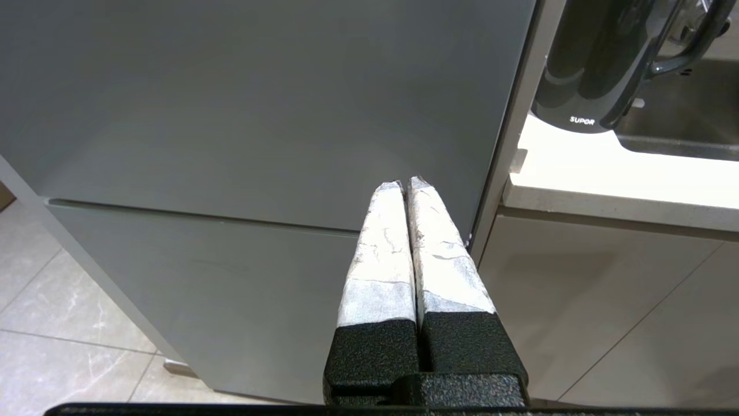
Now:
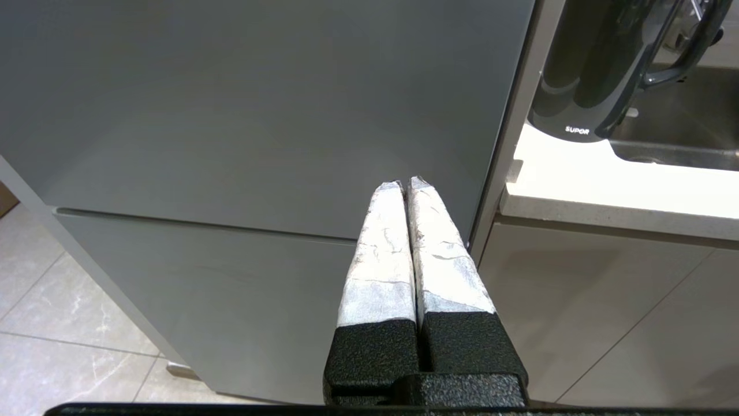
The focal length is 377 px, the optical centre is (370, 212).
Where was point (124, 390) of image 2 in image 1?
[120, 388]
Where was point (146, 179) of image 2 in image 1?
[141, 167]
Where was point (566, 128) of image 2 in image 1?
[570, 118]
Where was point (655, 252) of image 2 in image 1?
[661, 245]
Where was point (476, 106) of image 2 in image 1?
[482, 88]
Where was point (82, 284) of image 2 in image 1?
[79, 280]
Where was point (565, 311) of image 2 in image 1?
[568, 307]
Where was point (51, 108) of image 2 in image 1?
[42, 90]
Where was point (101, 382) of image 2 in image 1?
[97, 380]
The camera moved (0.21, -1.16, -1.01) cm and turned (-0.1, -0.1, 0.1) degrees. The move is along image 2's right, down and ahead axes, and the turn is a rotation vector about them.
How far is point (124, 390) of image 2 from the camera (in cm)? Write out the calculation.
Same point in image 1: (120, 388)
Lens distortion: small
Without the rotation = (120, 388) rotated by (0.1, 0.1, -0.1) degrees = (121, 387)
Disparity in x = 121 − 124 = -3 px, too small to triangulate
Depth by eye ≈ 110.4 cm
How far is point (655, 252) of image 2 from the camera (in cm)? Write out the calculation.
Same point in image 1: (661, 245)
Lens distortion: small
Without the rotation = (661, 245) rotated by (0.1, 0.1, -0.1) degrees = (662, 244)
Disparity in y = 244 − 252 = -8 px, too small to triangulate
Depth by eye ≈ 52.8 cm
